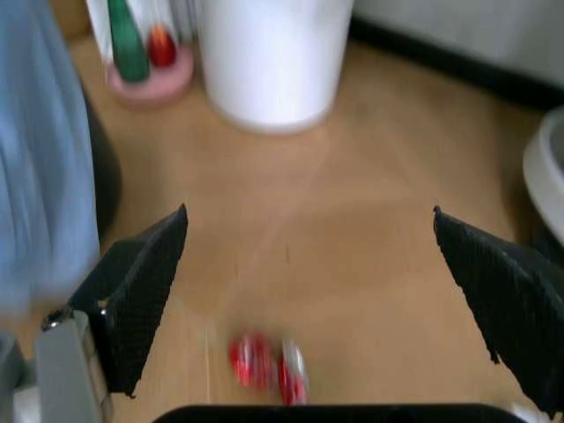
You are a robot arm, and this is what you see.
> which of the point at 450,121 and the point at 498,393 does the camera see from farther away
The point at 450,121.
> What's the difference between how far the point at 523,198 is and how far the point at 88,198 is from the camera? Roughly is fine.
32 cm.
> I'd like the distance from the camera to the wrapper near 269,361. Roughly is fine.
34 cm.
> Need depth of the point at 409,383 from the camera. Roughly is fine.
37 cm.
> What distance is the point at 282,308 from the camera at? Roughly is fine.
42 cm.
> Camera distance of the point at 411,348? Roughly is fine.
40 cm.
> need distance the point at 450,121 to the wrapper near 269,361
Roughly is fine.
65 cm.
